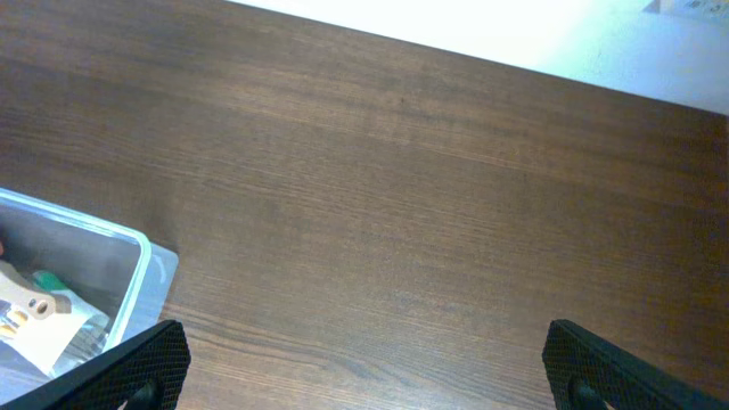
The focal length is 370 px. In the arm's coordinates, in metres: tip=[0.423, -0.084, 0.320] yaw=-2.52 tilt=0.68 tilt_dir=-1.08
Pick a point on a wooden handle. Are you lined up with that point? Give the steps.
Wooden handle: at (34, 301)
Where the gripper would land if lowered straight down: (331, 305)
Gap right in the image ≈ -0.276 m
Gap up in the image ≈ 0.003 m
Image right, in the arm's axes = (cos(yaw), sin(yaw)) = (cos(-2.52), sin(-2.52)) = (-0.813, -0.582)
Image up, in the arm's axes = (-sin(yaw), cos(yaw)) = (0.582, -0.813)
Move = gap right × image right + gap up × image up = -0.276 × (-0.813, -0.582) + 0.003 × (0.582, -0.813) = (0.226, 0.158) m
New position = tip + move = (0.423, -0.084) + (0.226, 0.158) = (0.649, 0.074) m
Distance to move = √(0.226² + 0.158²) = 0.276 m
Lined up (within 0.02 m)? 0.276 ≥ 0.02, so no
